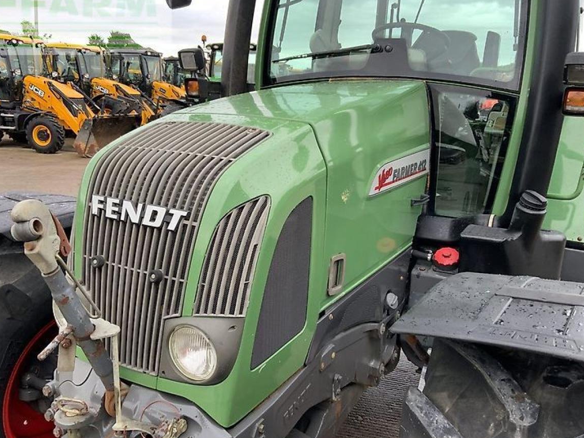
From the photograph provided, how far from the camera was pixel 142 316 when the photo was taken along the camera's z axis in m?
1.79

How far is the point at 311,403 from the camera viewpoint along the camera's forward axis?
2.03 m

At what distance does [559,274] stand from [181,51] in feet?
6.91

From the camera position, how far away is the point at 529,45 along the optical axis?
8.11 feet

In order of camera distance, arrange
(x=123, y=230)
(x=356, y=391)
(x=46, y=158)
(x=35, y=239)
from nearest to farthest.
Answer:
(x=35, y=239)
(x=123, y=230)
(x=356, y=391)
(x=46, y=158)

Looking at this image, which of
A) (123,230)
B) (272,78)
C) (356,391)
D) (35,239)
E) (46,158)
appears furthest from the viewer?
(46,158)

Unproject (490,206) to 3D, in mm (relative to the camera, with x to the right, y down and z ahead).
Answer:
(875, -55, 2693)

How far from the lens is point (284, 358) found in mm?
1850

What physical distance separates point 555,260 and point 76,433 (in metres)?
2.01

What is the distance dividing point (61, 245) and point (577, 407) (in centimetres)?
146

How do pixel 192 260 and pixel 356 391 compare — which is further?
pixel 356 391

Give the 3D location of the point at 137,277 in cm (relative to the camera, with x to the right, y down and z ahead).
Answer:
(-46, 18, 180)

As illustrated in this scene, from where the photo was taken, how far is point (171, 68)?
19769 millimetres

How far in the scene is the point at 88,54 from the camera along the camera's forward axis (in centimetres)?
1611

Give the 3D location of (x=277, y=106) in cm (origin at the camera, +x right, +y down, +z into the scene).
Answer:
(-5, -41, 221)

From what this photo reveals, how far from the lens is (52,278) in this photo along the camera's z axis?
1539 mm

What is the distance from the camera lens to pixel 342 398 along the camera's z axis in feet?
7.41

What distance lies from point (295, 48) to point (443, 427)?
1.92m

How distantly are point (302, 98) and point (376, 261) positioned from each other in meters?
0.68

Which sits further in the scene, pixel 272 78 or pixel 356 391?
pixel 272 78

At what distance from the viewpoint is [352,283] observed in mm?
2180

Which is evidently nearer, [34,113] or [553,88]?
[553,88]

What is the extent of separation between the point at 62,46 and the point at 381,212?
15.5 meters
